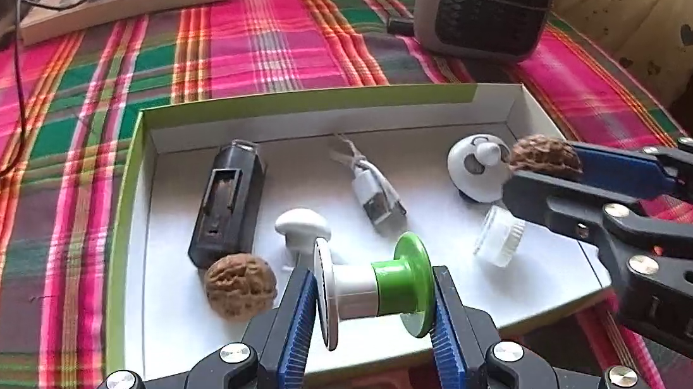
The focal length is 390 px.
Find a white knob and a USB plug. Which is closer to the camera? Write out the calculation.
White knob: pixel (303, 225), depth ≈ 16.6 cm
USB plug: pixel (378, 194), depth ≈ 19.6 cm
Comparison: 16.6 < 19.6
Closer to the camera: white knob
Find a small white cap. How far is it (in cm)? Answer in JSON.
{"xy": [499, 235], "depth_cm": 17.5}
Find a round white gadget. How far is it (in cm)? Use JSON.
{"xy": [473, 160], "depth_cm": 21.3}
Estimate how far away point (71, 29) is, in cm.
30.1
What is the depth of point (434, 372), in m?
0.15
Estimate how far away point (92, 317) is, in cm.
14.2
